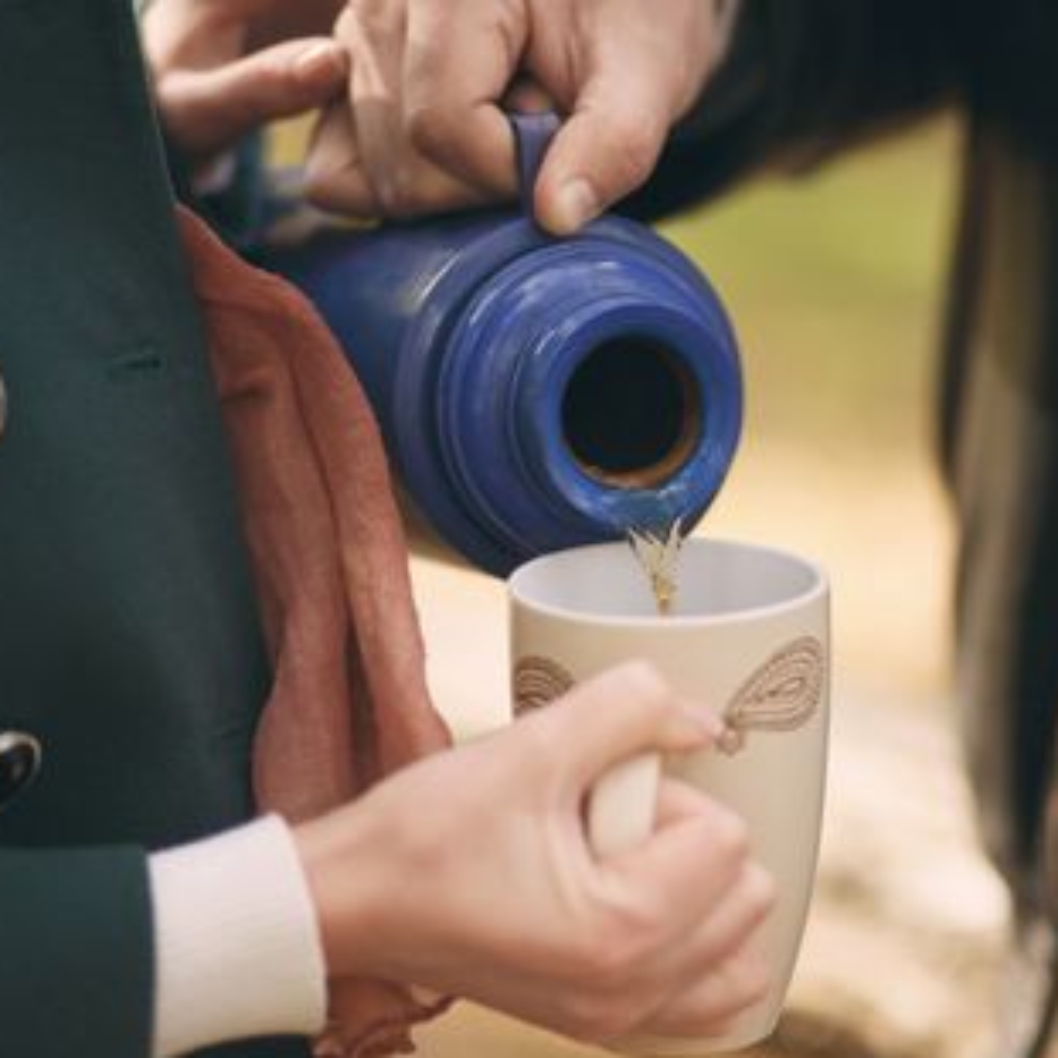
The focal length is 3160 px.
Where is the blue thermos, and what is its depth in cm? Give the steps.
Pixel: (535, 372)
Endpoints: (301, 250), (726, 474)
Apparent span = √((726 - 301)² + (474 - 250)²) = 480 px
Actual span ≈ 11.7 cm
Depth = focal length · actual span / apparent span = 3160 · 11.7 / 480 = 77.0 cm
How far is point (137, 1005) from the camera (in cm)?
65.9
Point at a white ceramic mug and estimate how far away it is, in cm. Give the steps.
Pixel: (719, 668)
Endpoints: (624, 546), (780, 1008)
Apparent span = √((780 - 624)² + (1008 - 546)²) = 488 px
Actual span ≈ 11.4 cm
Depth = focal length · actual span / apparent span = 3160 · 11.4 / 488 = 73.8 cm
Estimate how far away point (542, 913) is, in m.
0.667
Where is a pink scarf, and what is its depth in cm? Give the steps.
Pixel: (321, 583)
Endpoints: (192, 216), (396, 1052)
Apparent span = √((396 - 192)² + (1052 - 216)²) = 861 px
Actual span ≈ 20.5 cm
Depth = focal length · actual span / apparent span = 3160 · 20.5 / 861 = 75.2 cm
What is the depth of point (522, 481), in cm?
75.7
